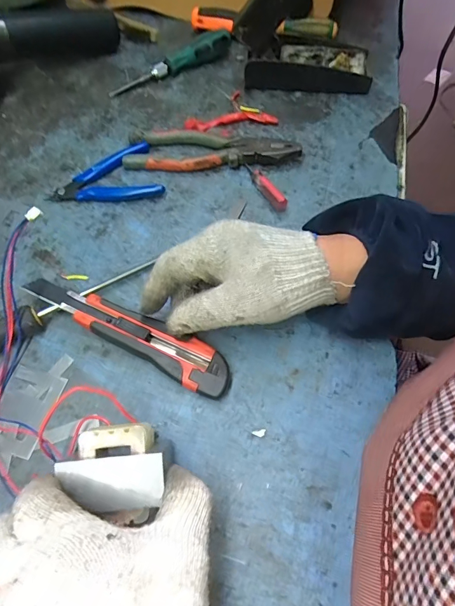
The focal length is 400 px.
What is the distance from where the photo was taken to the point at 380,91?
531 millimetres

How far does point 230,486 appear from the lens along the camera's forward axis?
298 mm

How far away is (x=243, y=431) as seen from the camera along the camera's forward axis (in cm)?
31.7

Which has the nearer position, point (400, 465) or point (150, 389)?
point (400, 465)

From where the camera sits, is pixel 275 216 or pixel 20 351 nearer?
pixel 20 351

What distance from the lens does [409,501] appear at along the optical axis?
19.2cm

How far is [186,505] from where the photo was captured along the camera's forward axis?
23.4 cm

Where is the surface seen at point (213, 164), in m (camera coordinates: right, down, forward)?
(-0.015, -0.154, 0.448)

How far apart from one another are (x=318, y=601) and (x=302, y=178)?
1.264ft

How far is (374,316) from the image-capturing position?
11.97 inches

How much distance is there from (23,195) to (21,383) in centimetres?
21.6

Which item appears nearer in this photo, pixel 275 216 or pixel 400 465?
pixel 400 465

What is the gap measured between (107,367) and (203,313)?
0.350 ft

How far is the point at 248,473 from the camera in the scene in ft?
0.99

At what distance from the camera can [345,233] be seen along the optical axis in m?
0.33

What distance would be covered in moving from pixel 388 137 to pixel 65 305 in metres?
0.42

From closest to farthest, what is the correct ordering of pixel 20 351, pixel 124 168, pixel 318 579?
pixel 318 579
pixel 20 351
pixel 124 168

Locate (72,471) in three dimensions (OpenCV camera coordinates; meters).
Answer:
(-0.095, 0.103, 0.247)

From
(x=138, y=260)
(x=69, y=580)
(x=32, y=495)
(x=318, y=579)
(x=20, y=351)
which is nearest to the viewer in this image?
(x=69, y=580)

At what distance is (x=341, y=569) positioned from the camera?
0.895 ft

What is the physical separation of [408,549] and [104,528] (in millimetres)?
151

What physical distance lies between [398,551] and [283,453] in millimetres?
124

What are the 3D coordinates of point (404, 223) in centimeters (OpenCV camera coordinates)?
(13.4, -6.0, 30.6)
